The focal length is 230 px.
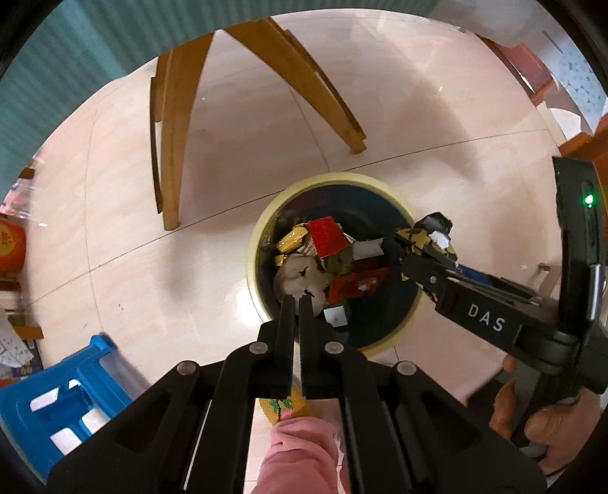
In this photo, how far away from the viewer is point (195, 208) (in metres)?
0.547

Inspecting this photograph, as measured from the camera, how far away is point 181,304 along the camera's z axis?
0.502m

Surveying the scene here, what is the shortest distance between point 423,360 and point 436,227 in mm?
500

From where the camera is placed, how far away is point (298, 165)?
570mm

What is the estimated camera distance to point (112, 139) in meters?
0.594

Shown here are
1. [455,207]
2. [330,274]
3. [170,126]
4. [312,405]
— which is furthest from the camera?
[455,207]

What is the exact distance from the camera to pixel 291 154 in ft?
1.888

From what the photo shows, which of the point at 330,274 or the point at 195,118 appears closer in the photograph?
the point at 330,274

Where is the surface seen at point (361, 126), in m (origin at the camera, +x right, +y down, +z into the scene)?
(0.180, -0.321, 0.594)

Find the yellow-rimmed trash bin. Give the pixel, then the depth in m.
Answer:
[253, 266], 0.278 m

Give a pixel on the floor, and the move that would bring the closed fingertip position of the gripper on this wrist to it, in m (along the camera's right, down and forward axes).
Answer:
(152, 266), offset (-0.375, 0.036, 0.387)

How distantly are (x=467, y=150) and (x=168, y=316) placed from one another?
1.021 meters

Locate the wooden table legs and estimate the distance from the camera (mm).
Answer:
(171,152), 279 mm

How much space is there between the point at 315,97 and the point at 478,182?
0.607m

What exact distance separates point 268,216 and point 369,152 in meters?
0.426

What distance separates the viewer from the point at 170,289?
50.8 cm

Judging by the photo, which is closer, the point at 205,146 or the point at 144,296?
the point at 144,296

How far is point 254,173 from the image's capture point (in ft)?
1.853

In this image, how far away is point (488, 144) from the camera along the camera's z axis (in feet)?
1.977

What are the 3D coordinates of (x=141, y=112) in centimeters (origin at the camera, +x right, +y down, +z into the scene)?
(-56.5, -45.6, 61.2)
